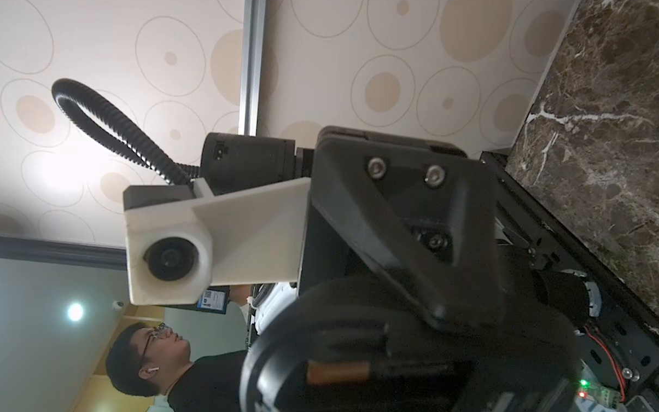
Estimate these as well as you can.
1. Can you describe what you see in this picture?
The view is turned sideways and shows black robotic hardware with a white camera-like part and a ribbed black cable up close, with a person in glasses, a circle-patterned wall and a brown marbled surface behind it.
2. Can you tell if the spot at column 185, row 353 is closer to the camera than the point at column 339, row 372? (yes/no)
no
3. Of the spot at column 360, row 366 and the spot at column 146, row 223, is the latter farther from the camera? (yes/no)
yes
